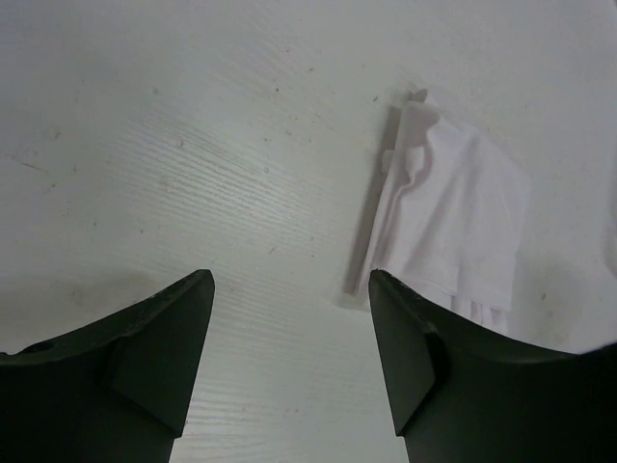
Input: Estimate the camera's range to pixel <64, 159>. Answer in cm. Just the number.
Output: 15.4
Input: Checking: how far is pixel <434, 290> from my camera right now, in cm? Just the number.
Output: 27.9
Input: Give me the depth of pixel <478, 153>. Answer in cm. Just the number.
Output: 29.4
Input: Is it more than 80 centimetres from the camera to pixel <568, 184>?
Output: Nope
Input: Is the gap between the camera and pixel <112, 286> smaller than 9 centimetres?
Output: Nope
